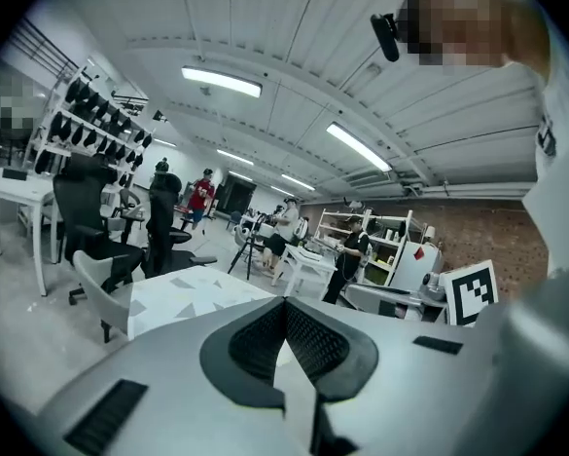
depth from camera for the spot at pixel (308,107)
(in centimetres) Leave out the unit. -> 188.9
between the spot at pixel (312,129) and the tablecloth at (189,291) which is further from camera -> spot at pixel (312,129)
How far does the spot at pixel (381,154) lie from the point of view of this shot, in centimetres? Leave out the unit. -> 220.5
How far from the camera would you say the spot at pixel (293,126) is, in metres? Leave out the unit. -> 2.504
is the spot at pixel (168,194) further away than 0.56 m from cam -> yes
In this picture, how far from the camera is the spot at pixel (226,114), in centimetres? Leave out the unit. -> 265.0
